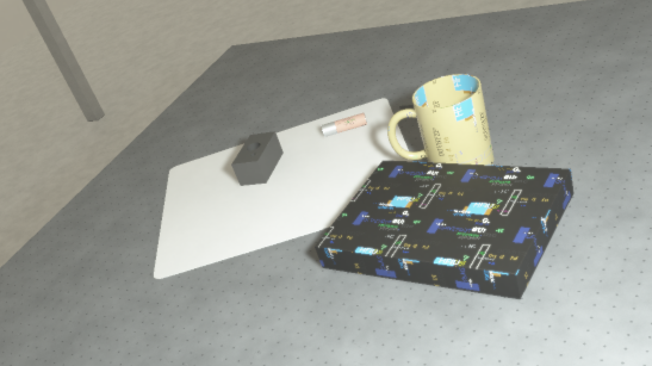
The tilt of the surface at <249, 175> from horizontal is 90°.
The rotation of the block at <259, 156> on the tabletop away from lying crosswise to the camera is 74°.
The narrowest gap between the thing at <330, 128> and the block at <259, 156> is 64 millimetres.
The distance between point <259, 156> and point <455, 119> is 297 millimetres.
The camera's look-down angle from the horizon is 31°.
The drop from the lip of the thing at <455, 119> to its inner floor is 94 millimetres.
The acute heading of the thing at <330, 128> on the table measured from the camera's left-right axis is 2°.
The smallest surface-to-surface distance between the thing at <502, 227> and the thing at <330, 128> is 161 millimetres.
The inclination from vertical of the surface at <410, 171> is 90°.
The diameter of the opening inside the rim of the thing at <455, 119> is 76 millimetres.
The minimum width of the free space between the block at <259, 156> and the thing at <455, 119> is 197 millimetres.
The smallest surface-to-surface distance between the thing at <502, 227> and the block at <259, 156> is 185 millimetres.
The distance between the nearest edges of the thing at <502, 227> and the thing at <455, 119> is 6 millimetres.
